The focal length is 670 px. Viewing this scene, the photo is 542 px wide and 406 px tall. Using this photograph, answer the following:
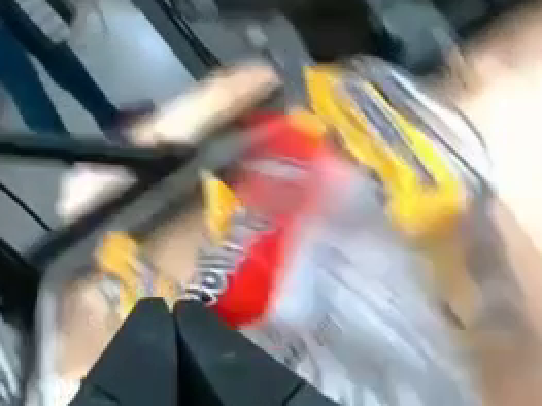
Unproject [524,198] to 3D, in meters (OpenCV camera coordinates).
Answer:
(0.134, -0.002, 0.404)

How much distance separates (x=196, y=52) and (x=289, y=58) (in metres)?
1.379

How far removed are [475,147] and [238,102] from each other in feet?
1.228

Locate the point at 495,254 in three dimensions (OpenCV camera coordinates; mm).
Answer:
(89, 21, 301)

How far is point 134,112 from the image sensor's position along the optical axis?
9.582ft

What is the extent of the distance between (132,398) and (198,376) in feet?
0.044

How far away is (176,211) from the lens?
1.924ft

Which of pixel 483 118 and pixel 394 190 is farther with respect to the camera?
pixel 483 118

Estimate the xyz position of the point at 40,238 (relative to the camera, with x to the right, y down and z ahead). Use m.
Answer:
(-0.231, 0.035, 0.649)

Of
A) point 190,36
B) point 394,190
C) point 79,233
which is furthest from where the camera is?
point 190,36

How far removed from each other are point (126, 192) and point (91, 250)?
2.50 inches

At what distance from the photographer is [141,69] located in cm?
289.0

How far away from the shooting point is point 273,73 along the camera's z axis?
64.9cm

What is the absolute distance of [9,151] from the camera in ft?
1.697

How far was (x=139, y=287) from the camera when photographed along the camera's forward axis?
1.191 feet

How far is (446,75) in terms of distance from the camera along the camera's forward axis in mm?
514

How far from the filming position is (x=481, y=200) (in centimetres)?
27.9

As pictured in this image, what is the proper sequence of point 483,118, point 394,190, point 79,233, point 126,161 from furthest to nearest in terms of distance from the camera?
point 79,233 → point 126,161 → point 483,118 → point 394,190

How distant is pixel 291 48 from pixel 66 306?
30.7 cm

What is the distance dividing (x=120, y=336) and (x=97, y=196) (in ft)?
1.866

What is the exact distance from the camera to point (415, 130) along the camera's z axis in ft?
1.047

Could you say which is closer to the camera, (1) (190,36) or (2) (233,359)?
(2) (233,359)

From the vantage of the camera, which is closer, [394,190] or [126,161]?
[394,190]
